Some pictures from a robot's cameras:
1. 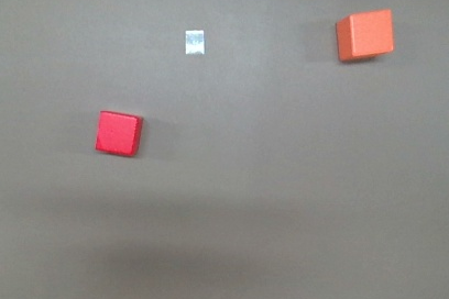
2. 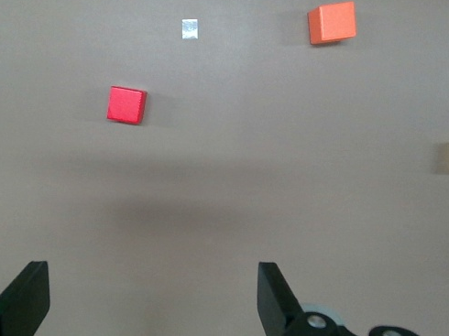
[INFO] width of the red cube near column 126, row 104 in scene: 0.054 meters
